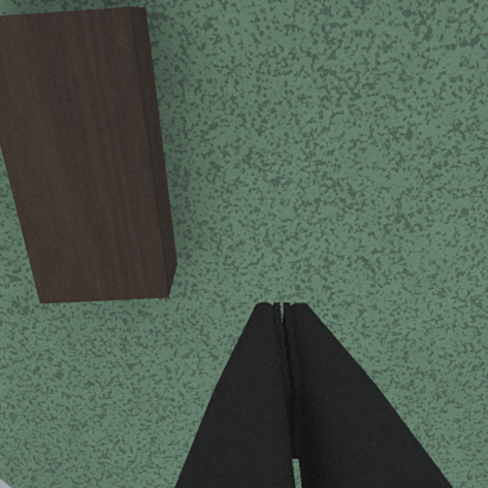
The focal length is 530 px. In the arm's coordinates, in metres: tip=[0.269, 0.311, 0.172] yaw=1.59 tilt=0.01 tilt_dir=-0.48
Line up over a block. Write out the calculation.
Block: at (83, 150)
Going straight down, the gripper lands at: (268, 224)
Gap right in the picture ≈ -0.060 m
Gap up in the picture ≈ 0.035 m
Picture right, in the arm's axes = (cos(yaw), sin(yaw)) = (cos(1.59), sin(1.59)) = (-0.019, 1.000)
Picture up, in the arm's axes = (-sin(yaw), cos(yaw)) = (-1.000, -0.019)
Move = gap right × picture right + gap up × picture up = -0.060 × (-0.019, 1.000) + 0.035 × (-1.000, -0.019) = (-0.034, -0.061) m
Goal = tip + move = (0.269, 0.311) + (-0.034, -0.061) = (0.235, 0.250) m
Distance to move = √((-0.034)² + (-0.061)²) = 0.070 m
Lined up to begin with (within 0.02 m)? 0.070 ≥ 0.02, so no
